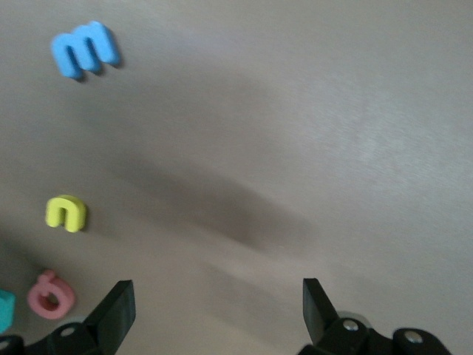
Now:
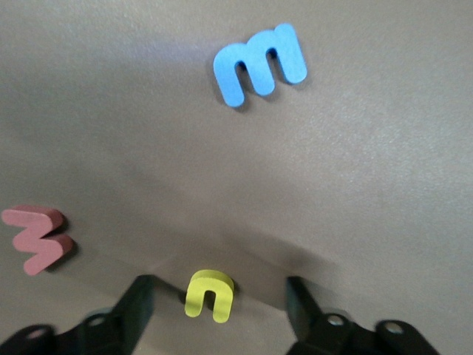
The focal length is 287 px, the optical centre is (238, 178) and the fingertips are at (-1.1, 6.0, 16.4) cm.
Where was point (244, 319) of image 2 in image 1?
[95, 234]
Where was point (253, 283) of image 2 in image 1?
[108, 209]
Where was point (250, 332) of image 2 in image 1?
[99, 243]
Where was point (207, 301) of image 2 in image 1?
[62, 215]
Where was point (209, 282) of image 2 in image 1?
[63, 202]
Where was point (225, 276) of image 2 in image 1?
[78, 200]
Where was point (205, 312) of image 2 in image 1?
[60, 223]
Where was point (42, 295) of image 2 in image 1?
out of view
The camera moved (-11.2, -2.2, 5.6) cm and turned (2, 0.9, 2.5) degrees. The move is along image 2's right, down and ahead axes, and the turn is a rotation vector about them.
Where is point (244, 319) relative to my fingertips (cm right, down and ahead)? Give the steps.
In image 1: (95, 234)
Lens distortion: small
Corrected for the turn = (95, 234) rotated by (-2, -0.9, -2.5) degrees = (91, 251)
Disparity in x = 91 - 244 = -153 px
Pixels from centre = 91 - 238 = -147 px
Depth = (focal length · move right - pixels from centre · move ahead) / disparity = (287 · (-11.2) - (-147) · 5.6) / (-153) = (-3214.4 - (-823.2)) / (-153) = -2391.2 / (-153) = 15.6 cm
Right of the camera = (x - centre x) · depth / focal length = (244 - 238) · 15.6 / 287 = 0.3 cm
Down from the camera = (y - centre y) · depth / focal length = (319 - 178) · 15.6 / 287 = 7.7 cm
Offset = (right, down, depth) - fingertips = (0.3, 7.7, 15.6) - (-1.1, 6.0, 16.4) = (1.4, 1.7, -0.8) cm
Between the fingers? maybe
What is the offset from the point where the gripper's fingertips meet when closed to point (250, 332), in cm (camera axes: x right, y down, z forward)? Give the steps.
In image 1: (99, 243)
Lens distortion: small
Corrected for the turn = (99, 243) rotated by (-2, -0.9, -2.5) degrees = (95, 260)
Disparity in x = 95 - 250 = -155 px
Pixels from centre = 95 - 238 = -143 px
Depth = (focal length · move right - pixels from centre · move ahead) / disparity = (287 · (-11.2) - (-143) · 5.6) / (-155) = (-3214.4 - (-800.8)) / (-155) = -2413.6 / (-155) = 15.6 cm
Right of the camera = (x - centre x) · depth / focal length = (250 - 238) · 15.6 / 287 = 0.7 cm
Down from the camera = (y - centre y) · depth / focal length = (332 - 178) · 15.6 / 287 = 8.4 cm
Offset = (right, down, depth) - fingertips = (0.7, 8.4, 15.6) - (-1.1, 6.0, 16.4) = (1.8, 2.4, -0.8) cm
Between the fingers? no
